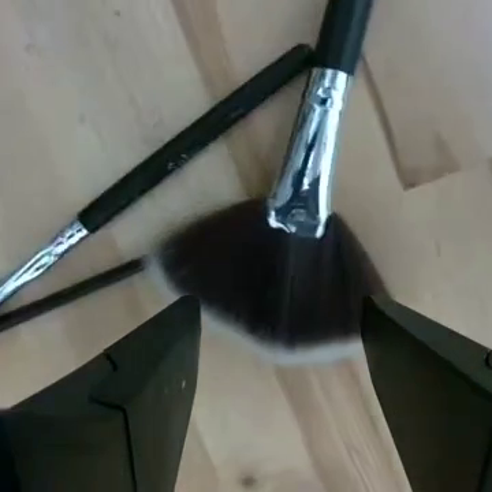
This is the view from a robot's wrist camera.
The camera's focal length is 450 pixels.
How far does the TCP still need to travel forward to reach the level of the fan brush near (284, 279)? 2.5 cm.
